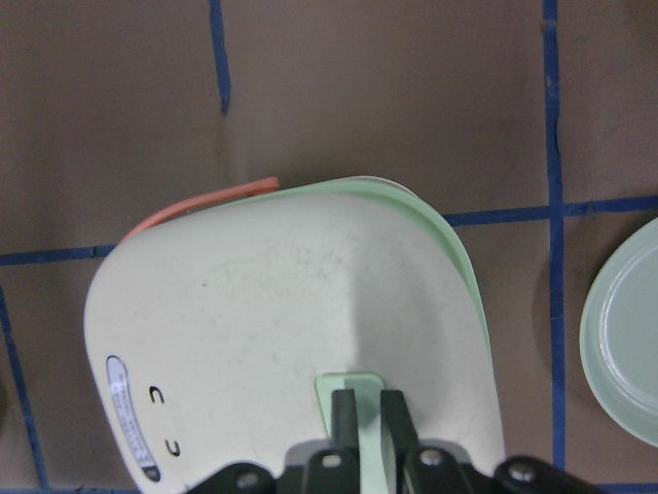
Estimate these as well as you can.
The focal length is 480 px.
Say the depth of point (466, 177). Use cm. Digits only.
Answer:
36.3
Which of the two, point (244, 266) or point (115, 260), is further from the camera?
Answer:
point (115, 260)
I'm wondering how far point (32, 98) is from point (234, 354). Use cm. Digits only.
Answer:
32.9
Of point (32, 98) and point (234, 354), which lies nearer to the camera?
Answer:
point (234, 354)
